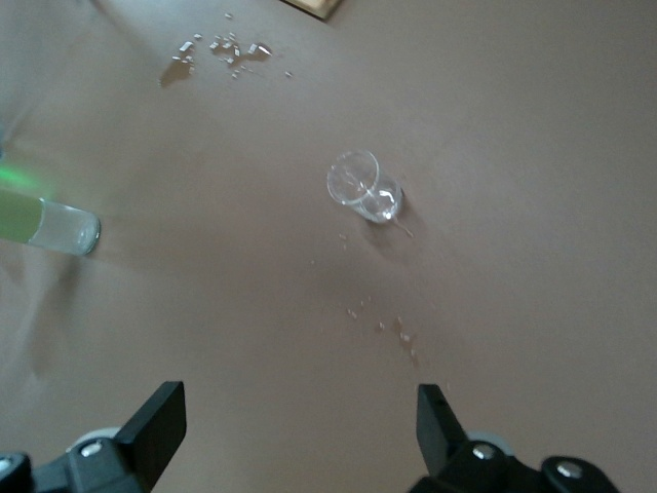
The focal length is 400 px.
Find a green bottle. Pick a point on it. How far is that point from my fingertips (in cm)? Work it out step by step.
Where the fingertips would meet: pixel (305, 393), depth ~ 16.4 cm
Green bottle: pixel (52, 225), depth ~ 57.5 cm
Ahead = object depth - fingertip depth = 57.5 - 16.4 = 41.1 cm
Right of the fingertips ~ -39.6 cm
Down from the fingertips ~ -9.3 cm
Distance = sqrt(ahead**2 + right**2 + down**2) = sqrt(41.1**2 + (-39.6)**2 + (-9.3)**2) = 57.8 cm
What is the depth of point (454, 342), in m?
0.315
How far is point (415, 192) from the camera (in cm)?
36.3
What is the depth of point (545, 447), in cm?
26.8
